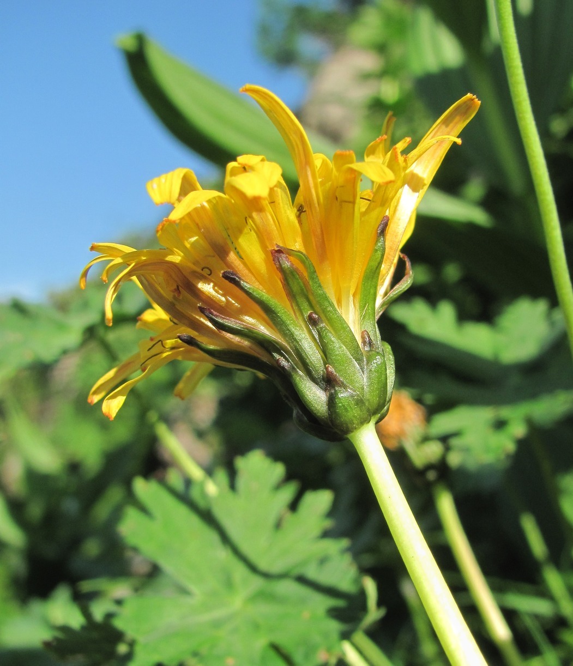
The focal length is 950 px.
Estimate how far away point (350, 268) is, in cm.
9.1
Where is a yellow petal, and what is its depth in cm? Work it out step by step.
Pixel: (424, 173)
Opposite edges: (380, 279), (467, 95)
Size in pixels = √((467 - 380)² + (279 - 95)²) = 204 px
Real size ≈ 2.0 cm
Distance from the camera = focal length × real size / size in pixels = 950 × 2.0 / 204 = 9.3 cm
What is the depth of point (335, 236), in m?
0.091
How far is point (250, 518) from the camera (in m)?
0.128
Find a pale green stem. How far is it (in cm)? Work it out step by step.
Pixel: (180, 453)
Opposite edges: (147, 412), (213, 494)
Size in pixels = √((213 - 147)² + (494 - 412)²) = 105 px
Real size ≈ 1.5 cm
Distance from the camera = focal length × real size / size in pixels = 950 × 1.5 / 105 = 13.6 cm
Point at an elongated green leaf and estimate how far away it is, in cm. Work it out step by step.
Pixel: (205, 108)
Opposite edges: (117, 42), (297, 179)
Size in pixels = √((297 - 117)² + (179 - 42)²) = 226 px
Real size ≈ 4.7 cm
Distance from the camera = focal length × real size / size in pixels = 950 × 4.7 / 226 = 19.8 cm
